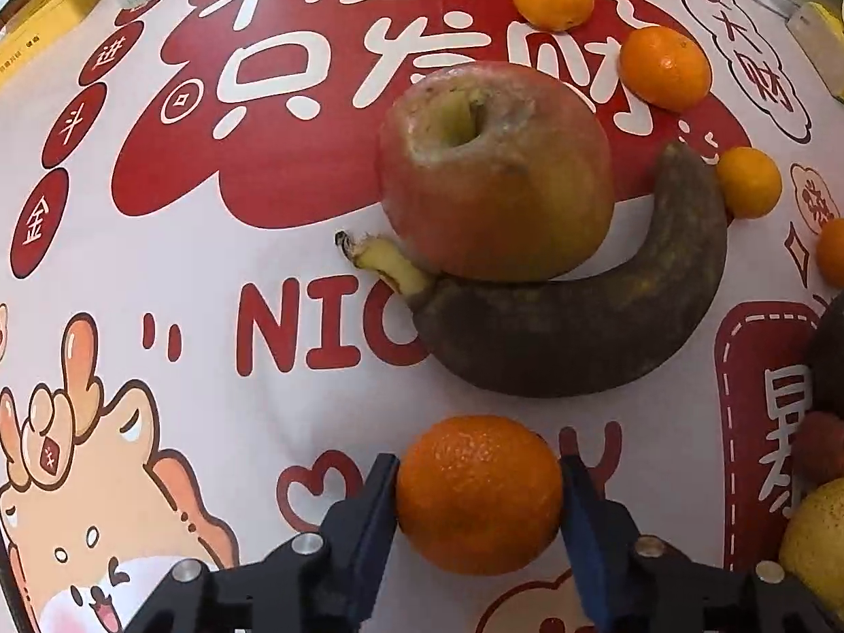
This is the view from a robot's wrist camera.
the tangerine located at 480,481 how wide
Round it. ~4 centimetres
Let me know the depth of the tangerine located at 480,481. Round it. ~10 centimetres
